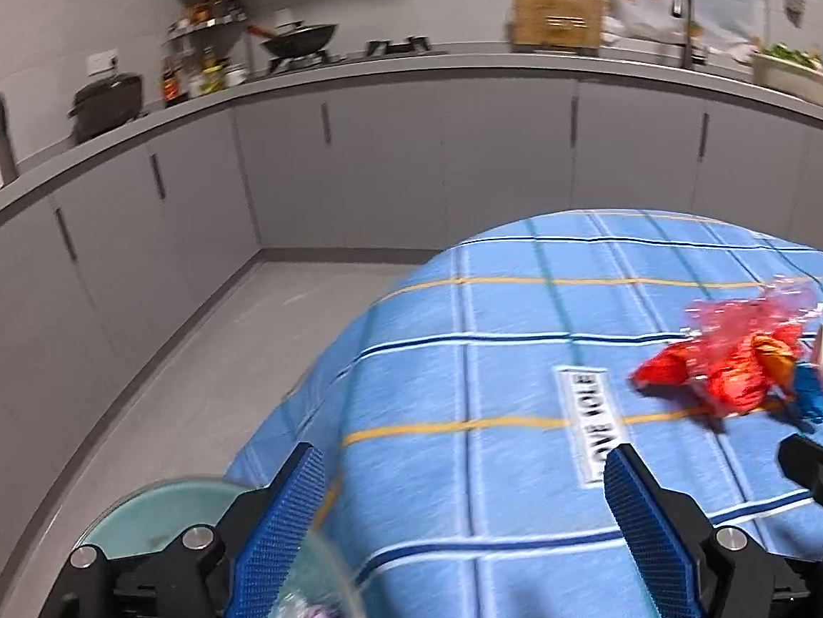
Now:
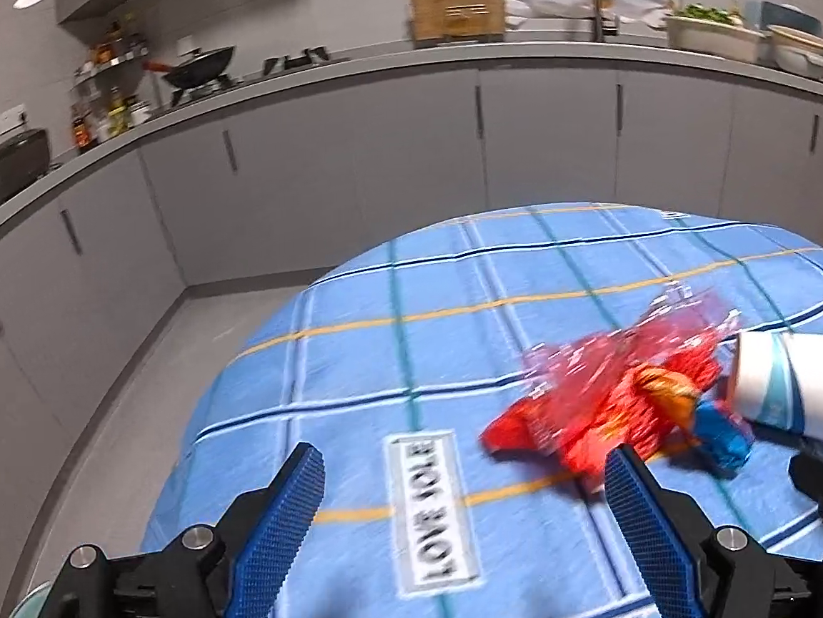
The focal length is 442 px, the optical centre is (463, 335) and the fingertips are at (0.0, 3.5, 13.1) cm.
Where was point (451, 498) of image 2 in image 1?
[613, 417]
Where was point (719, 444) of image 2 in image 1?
[807, 400]
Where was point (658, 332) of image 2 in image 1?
[771, 308]
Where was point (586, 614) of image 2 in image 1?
[718, 512]
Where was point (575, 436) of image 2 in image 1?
[714, 374]
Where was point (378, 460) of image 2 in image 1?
[550, 383]
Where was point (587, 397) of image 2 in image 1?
[723, 346]
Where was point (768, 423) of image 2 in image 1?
out of view
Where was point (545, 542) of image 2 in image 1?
[686, 457]
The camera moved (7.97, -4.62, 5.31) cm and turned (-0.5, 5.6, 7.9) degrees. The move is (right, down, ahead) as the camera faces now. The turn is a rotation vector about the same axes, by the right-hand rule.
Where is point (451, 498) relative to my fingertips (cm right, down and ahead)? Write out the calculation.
In image 1: (613, 417)
Lens distortion: too large to triangulate
Depth by eye ≈ 21.6 cm
Right of the camera ≈ -0.6 cm
Down from the camera ≈ 8.3 cm
Offset = (right, down, depth) - fingertips = (-0.6, 8.3, 21.6) - (0.0, 3.5, 13.1) = (-0.6, 4.8, 8.5) cm
Would the fingertips close on that exact spot? no
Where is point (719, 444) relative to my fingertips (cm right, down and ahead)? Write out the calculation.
In image 1: (807, 400)
Lens distortion: too large to triangulate
Depth by eye ≈ 19.9 cm
Right of the camera ≈ 13.4 cm
Down from the camera ≈ 5.7 cm
Offset = (right, down, depth) - fingertips = (13.4, 5.7, 19.9) - (0.0, 3.5, 13.1) = (13.4, 2.2, 6.8) cm
Would the fingertips close on that exact spot? no
